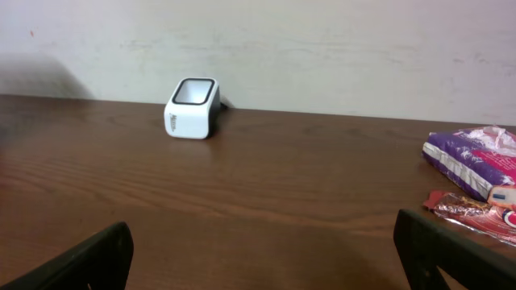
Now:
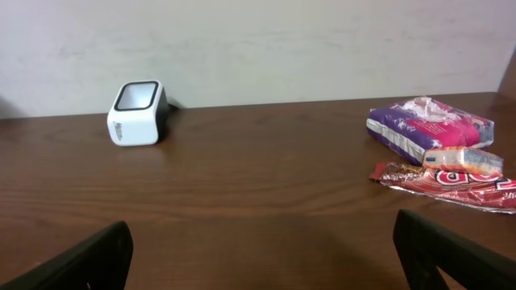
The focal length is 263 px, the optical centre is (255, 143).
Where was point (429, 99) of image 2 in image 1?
[502, 130]
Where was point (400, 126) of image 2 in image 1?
[463, 155]
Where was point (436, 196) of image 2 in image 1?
[501, 239]
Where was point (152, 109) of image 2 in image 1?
[207, 105]
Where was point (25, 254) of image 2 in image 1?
[85, 224]
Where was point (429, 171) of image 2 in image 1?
[495, 210]
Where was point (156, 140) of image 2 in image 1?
[206, 136]
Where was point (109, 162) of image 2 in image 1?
[161, 150]
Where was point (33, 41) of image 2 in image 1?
[110, 32]
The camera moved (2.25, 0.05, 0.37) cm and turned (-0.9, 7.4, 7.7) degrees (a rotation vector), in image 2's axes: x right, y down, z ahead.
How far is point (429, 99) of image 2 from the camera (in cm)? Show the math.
Same point in image 1: (502, 130)
Lens distortion: small
Without the rotation = (502, 130) rotated by (0.9, -7.4, -7.7) degrees = (441, 100)
Shift in x = 441 - 429 = 12 px
Pixels from centre = 441 - 255 = 186 px
Depth = (focal length * move right - pixels from centre * move ahead) / shift = (263 * 2.25 - 186 * 0.37) / 12 = (591.75 - 68.82) / 12 = 522.93 / 12 = 43.6 cm
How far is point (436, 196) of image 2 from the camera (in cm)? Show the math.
Same point in image 1: (501, 239)
Lens distortion: small
Without the rotation = (501, 239) rotated by (0.9, -7.4, -7.7) degrees = (452, 197)
Shift in x = 452 - 436 = 16 px
Pixels from centre = 452 - 255 = 197 px
Depth = (focal length * move right - pixels from centre * move ahead) / shift = (263 * 2.25 - 197 * 0.37) / 16 = (591.75 - 72.89) / 16 = 518.86 / 16 = 32.4 cm
